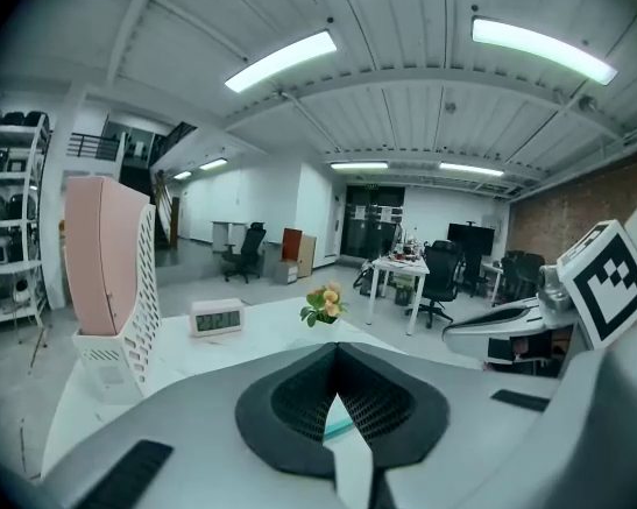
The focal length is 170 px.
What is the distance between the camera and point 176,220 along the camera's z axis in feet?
12.279

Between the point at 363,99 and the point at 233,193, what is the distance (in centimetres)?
350.9

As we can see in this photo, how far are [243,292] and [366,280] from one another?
2.036 m

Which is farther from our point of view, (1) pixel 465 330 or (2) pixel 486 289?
(2) pixel 486 289

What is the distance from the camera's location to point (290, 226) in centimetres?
347.0

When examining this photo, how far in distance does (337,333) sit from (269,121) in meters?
3.449

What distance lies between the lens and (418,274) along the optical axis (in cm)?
159.4

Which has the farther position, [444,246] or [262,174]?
[262,174]

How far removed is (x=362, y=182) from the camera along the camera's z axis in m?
4.602

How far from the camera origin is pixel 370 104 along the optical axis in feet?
6.354

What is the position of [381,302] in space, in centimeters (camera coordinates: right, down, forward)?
(100.8, 77.7, 266.8)

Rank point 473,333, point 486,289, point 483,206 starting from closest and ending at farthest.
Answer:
point 473,333 → point 486,289 → point 483,206

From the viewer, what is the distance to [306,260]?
12.025ft

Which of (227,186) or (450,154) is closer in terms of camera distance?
(450,154)

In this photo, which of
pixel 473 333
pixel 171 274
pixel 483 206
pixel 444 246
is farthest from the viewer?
pixel 483 206

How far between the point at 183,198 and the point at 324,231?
185.70 inches

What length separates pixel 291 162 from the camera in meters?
3.429

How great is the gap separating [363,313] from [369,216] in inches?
128.01

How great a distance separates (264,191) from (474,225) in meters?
5.177

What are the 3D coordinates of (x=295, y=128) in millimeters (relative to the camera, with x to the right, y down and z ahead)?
(-460, -2293, 2827)

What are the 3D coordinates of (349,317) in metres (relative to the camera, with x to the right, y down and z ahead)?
(0.385, 0.789, 2.095)

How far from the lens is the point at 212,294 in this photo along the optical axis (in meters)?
2.249

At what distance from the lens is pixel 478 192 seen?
3.335 metres
